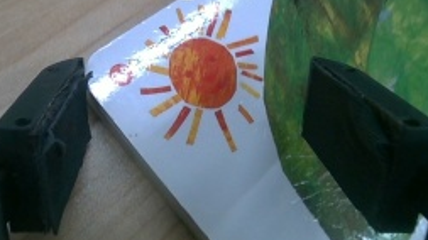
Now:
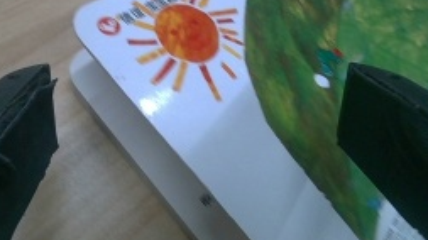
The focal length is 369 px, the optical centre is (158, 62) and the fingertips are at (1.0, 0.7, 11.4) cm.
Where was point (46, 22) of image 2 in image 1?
[52, 14]
